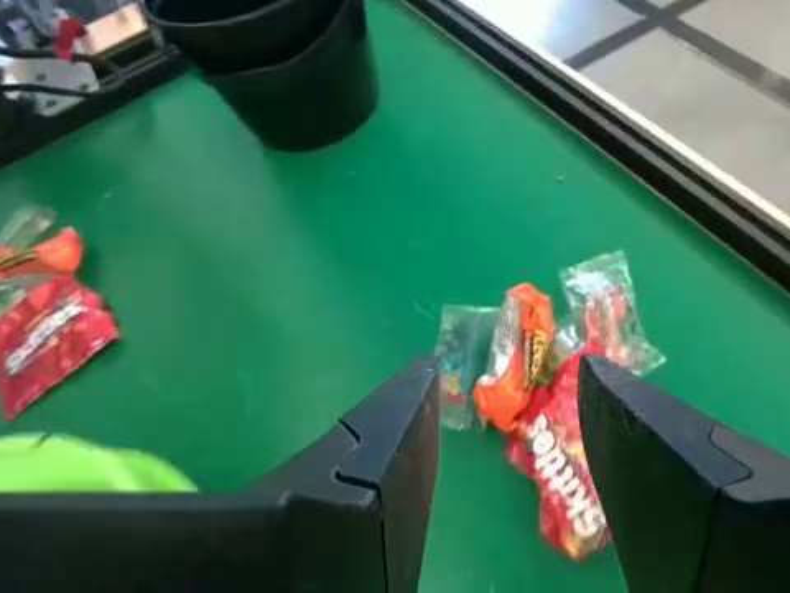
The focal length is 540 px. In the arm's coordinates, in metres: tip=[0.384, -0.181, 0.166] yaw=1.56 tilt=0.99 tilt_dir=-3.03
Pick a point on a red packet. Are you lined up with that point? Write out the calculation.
Red packet: pixel (566, 475)
Where the gripper would land if lowered vertically: (560, 539)
Gap right in the picture ≈ 0.006 m
Gap up in the picture ≈ 0.025 m
Picture right, in the arm's axes = (cos(yaw), sin(yaw)) = (cos(1.56), sin(1.56)) = (0.011, 1.000)
Picture up, in the arm's axes = (-sin(yaw), cos(yaw)) = (-1.000, 0.011)
Move = gap right * picture right + gap up * picture up = 0.006 * (0.011, 1.000) + 0.025 * (-1.000, 0.011) = (-0.025, 0.006) m
New position = tip + move = (0.384, -0.181) + (-0.025, 0.006) = (0.359, -0.175) m
Length of the move = sqrt((-0.025)^2 + 0.006^2) = 0.026 m
Lined up (within 0.02 m)? 0.026 >= 0.02, so no
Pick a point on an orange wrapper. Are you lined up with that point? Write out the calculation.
Orange wrapper: pixel (520, 369)
Where the gripper would land if lowered vertically: (560, 539)
Gap right in the picture ≈ -0.012 m
Gap up in the picture ≈ 0.076 m
Picture right, in the arm's axes = (cos(yaw), sin(yaw)) = (cos(1.56), sin(1.56)) = (0.011, 1.000)
Picture up, in the arm's axes = (-sin(yaw), cos(yaw)) = (-1.000, 0.011)
Move = gap right * picture right + gap up * picture up = -0.012 * (0.011, 1.000) + 0.076 * (-1.000, 0.011) = (-0.076, -0.011) m
New position = tip + move = (0.384, -0.181) + (-0.076, -0.011) = (0.308, -0.192) m
Length of the move = sqrt((-0.076)^2 + (-0.011)^2) = 0.077 m
Lined up (within 0.02 m)? 0.077 >= 0.02, so no
